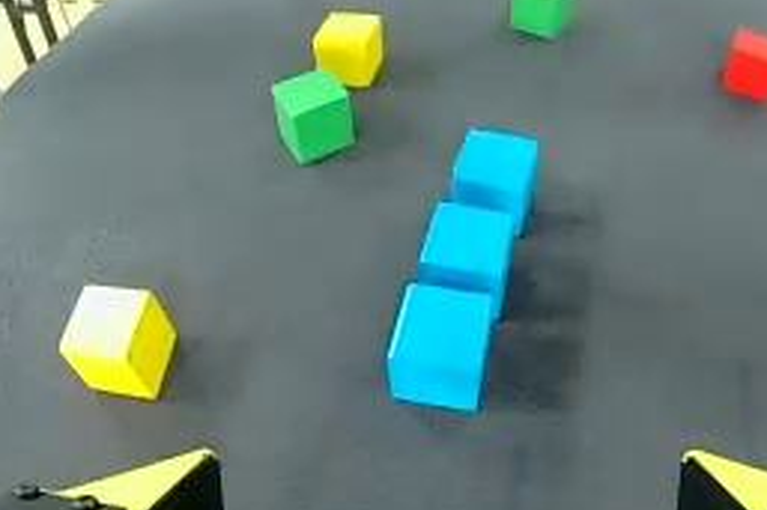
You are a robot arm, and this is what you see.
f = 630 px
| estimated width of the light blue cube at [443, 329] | 3.0 cm. |
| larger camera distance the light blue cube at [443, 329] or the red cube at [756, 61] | The red cube. |
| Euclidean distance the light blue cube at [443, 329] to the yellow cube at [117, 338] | 11.3 cm. |
